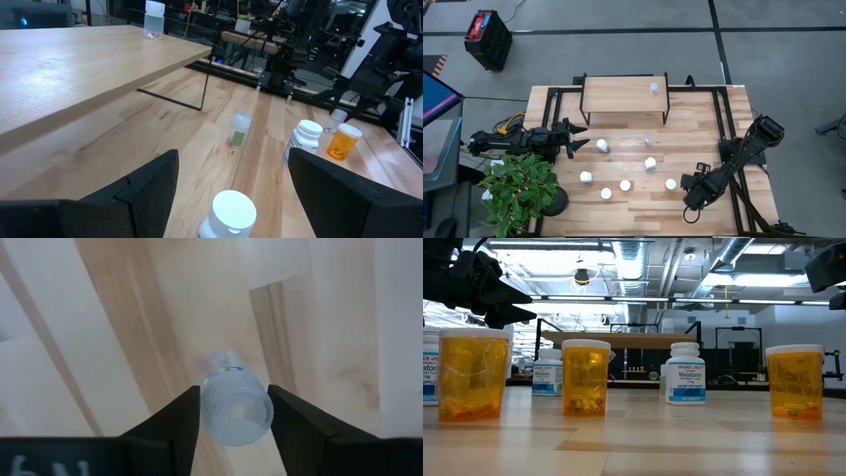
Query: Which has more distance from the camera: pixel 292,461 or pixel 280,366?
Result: pixel 280,366
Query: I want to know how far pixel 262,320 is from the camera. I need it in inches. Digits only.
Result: 5.8
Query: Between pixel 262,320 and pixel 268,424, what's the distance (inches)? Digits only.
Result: 3.0
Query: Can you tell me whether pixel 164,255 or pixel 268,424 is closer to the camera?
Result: pixel 268,424
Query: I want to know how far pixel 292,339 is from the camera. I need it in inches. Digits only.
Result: 6.0
